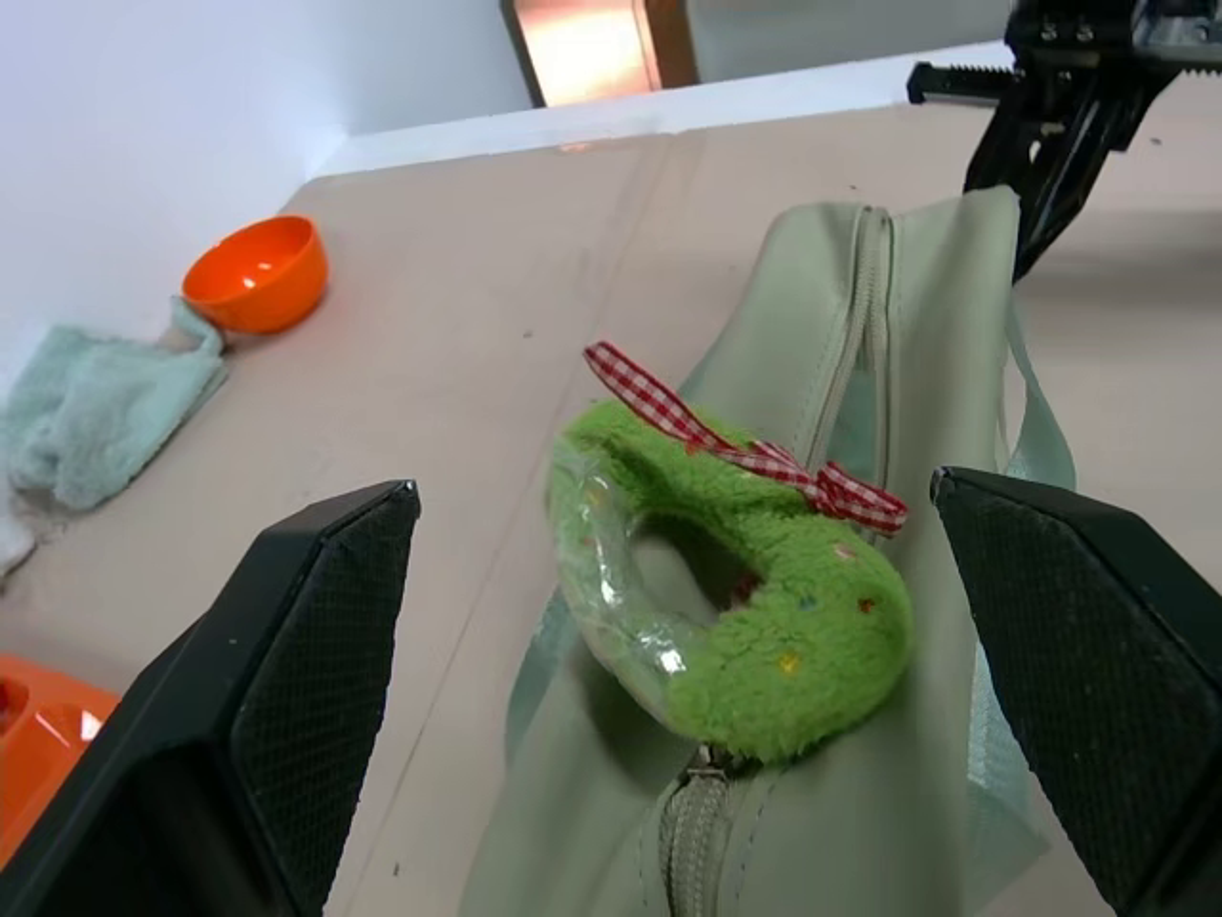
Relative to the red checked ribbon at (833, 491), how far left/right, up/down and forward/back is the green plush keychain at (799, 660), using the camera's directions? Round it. Left by 0 inches, down by 1 inch, back by 1 inch.
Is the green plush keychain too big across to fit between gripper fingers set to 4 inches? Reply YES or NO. NO.
